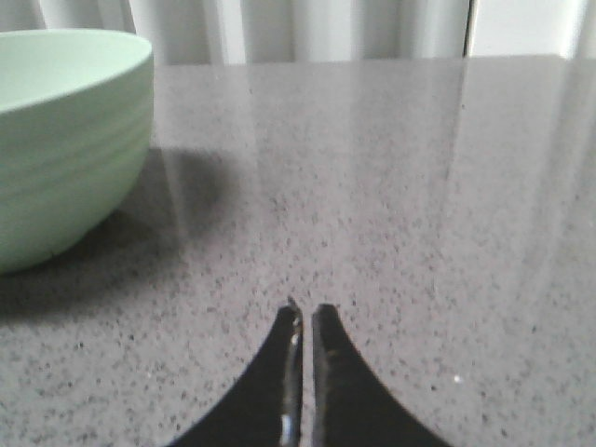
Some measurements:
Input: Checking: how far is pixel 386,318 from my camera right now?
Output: 0.205 meters
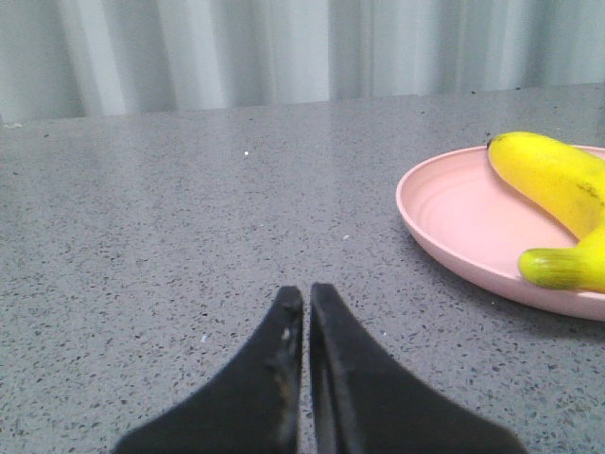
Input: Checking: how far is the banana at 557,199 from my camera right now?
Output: 0.283 meters
